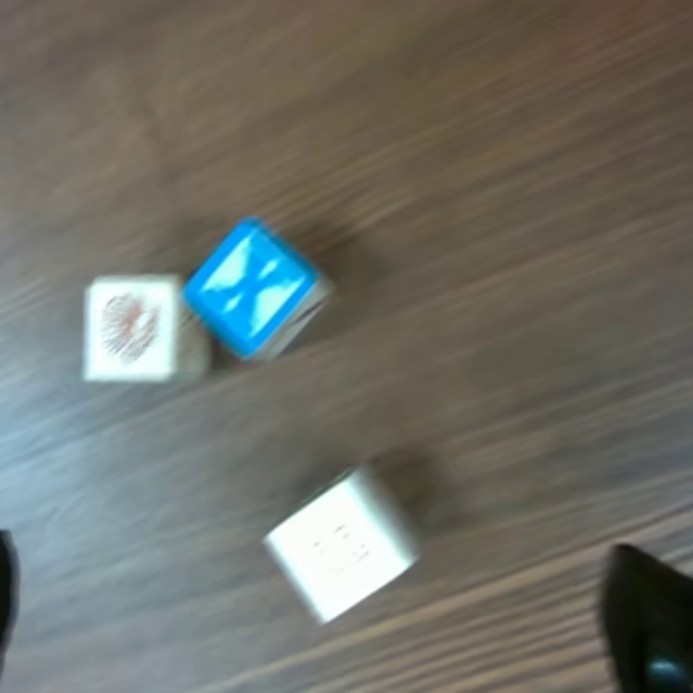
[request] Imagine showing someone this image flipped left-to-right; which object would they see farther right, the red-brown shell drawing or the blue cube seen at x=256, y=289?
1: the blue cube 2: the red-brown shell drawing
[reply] 2: the red-brown shell drawing
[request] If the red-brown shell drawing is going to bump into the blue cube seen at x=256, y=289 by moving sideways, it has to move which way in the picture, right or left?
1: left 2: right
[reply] 2: right
